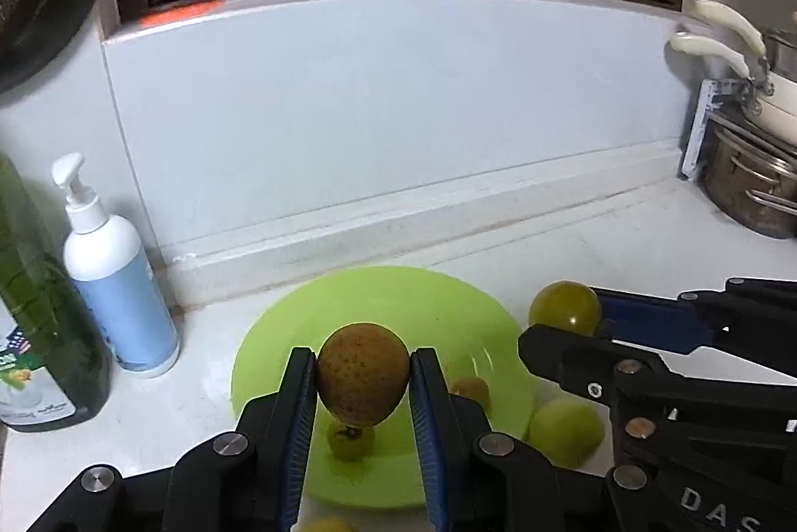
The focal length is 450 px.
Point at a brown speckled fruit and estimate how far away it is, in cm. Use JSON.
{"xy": [362, 383], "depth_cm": 10.8}
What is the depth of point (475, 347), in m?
0.331
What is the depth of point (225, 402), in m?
0.311
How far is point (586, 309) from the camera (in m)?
0.142
